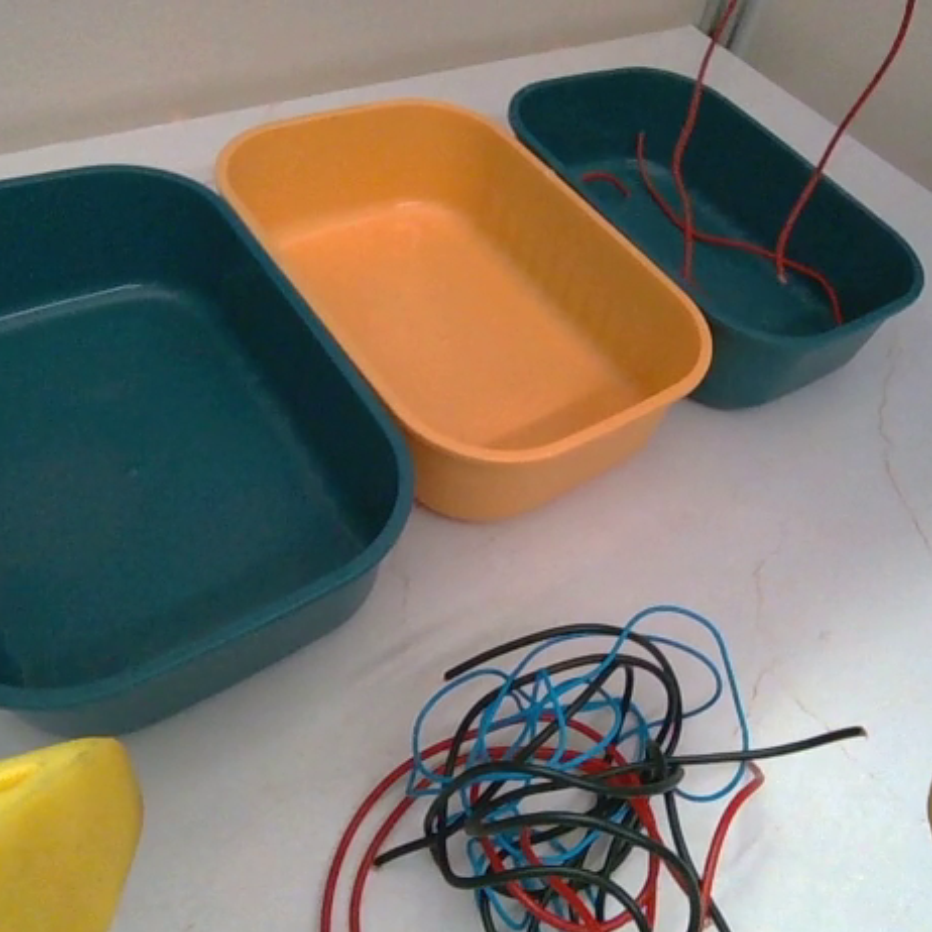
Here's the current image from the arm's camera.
Q: Tell me whether the dark teal bin located at <144, 483> sits left of the fingers.
A) Yes B) No
A: A) Yes
Q: Please estimate how far the orange bin located at <529, 347> lies ahead of the gripper tips along its pointing axis.
A) 10.1 centimeters B) 18.7 centimeters C) 34.8 centimeters D) 5.4 centimeters
A: C) 34.8 centimeters
